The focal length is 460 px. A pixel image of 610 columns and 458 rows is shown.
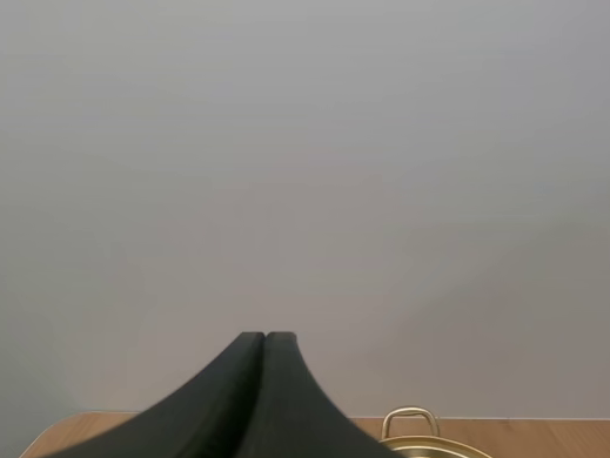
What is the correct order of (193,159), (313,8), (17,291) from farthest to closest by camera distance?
(17,291)
(193,159)
(313,8)

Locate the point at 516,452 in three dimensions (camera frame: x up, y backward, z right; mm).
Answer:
(-246, -488, 232)

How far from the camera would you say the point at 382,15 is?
406 millimetres

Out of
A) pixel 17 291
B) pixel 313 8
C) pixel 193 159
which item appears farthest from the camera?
pixel 17 291

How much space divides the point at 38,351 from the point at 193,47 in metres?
0.416

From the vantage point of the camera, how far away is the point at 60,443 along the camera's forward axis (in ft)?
1.758

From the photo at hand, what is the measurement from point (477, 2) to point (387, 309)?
31.3 cm

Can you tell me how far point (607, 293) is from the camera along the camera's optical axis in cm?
47.7

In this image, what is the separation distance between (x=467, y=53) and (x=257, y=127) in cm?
20.5

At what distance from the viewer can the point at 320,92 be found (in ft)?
1.418

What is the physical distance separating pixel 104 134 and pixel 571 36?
44.9 centimetres

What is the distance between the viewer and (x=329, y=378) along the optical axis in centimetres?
54.2

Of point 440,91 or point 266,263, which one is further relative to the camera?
point 266,263

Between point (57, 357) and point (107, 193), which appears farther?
point (57, 357)

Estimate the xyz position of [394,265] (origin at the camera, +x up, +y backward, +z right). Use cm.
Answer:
(-4.0, -48.7, 9.5)

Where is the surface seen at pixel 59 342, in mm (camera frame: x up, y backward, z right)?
(-138, -558, -299)

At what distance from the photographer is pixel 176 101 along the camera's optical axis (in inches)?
17.50

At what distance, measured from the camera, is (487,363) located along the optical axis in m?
0.518

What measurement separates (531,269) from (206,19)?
40.8 centimetres

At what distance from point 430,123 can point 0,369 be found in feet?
1.951

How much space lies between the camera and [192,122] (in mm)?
451

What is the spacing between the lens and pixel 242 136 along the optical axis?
0.453 meters

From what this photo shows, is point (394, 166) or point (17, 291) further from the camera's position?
point (17, 291)
